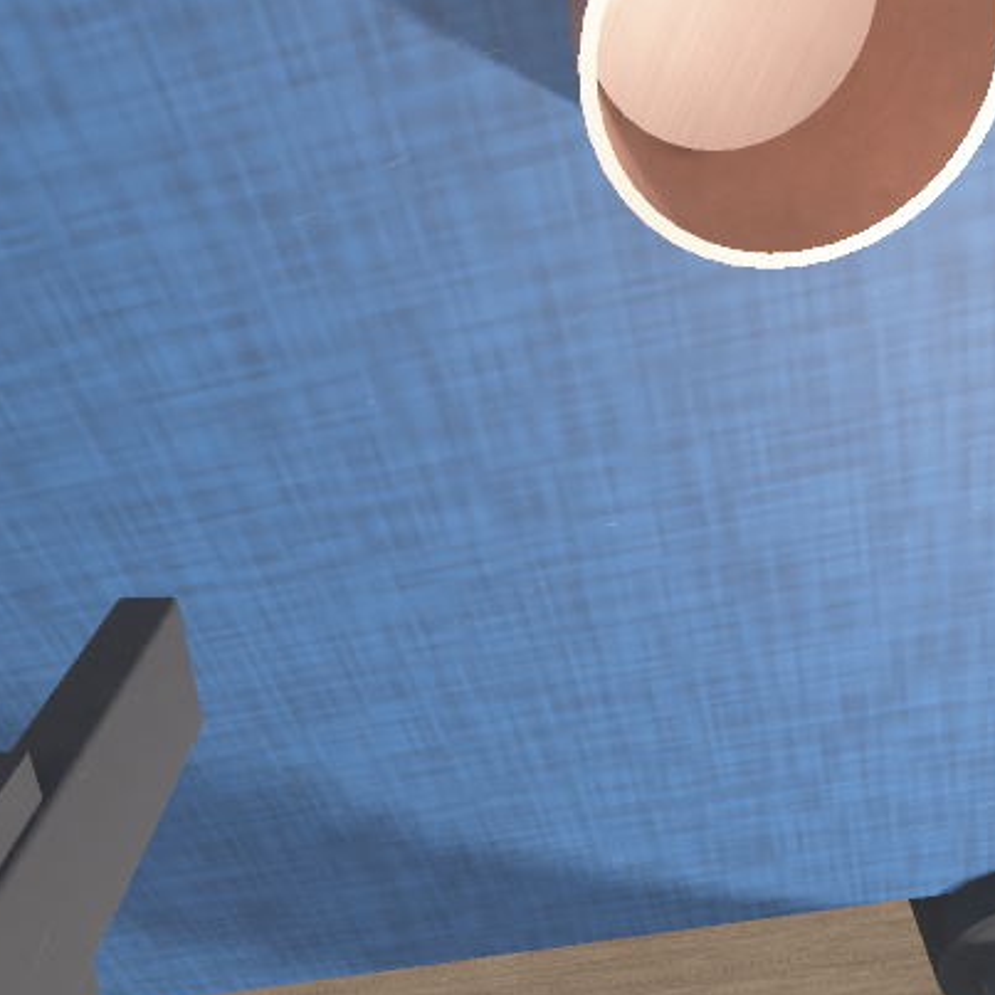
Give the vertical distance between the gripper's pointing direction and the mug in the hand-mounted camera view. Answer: Roughly 6.7 centimeters up.
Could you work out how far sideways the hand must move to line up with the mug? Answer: It comes to 5.0 centimeters right.
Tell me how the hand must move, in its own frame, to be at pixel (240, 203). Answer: Travel 9.4 centimeters left, 2.1 centimeters up and 17.5 centimeters forward.
